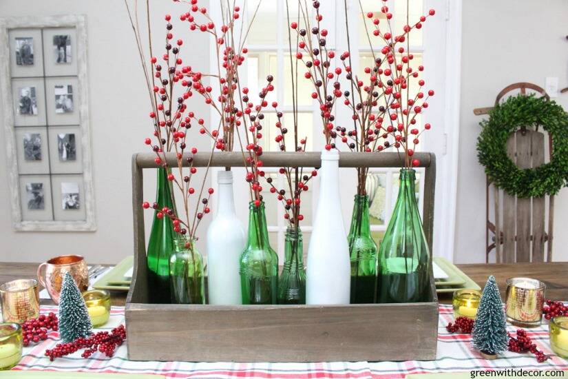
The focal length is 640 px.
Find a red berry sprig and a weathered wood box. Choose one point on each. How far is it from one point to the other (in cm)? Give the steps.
Red berry sprig: at (91, 344), depth ≈ 106.1 cm
Weathered wood box: at (279, 320), depth ≈ 101.0 cm
Gap in the image plane ≈ 31.7 cm
Depth gap = 106.1 − 101.0 = 5.1 cm
Total distance = √(gap in the image plane² + depth gap²) = √(31.7² + 5.1²) = 32.1 cm
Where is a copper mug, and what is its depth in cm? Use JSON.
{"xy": [60, 272], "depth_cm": 122.5}
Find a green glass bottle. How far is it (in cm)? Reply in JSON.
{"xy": [161, 243], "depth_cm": 117.5}
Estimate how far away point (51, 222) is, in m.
3.078
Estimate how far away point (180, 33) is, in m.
2.917
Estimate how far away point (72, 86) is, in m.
2.967
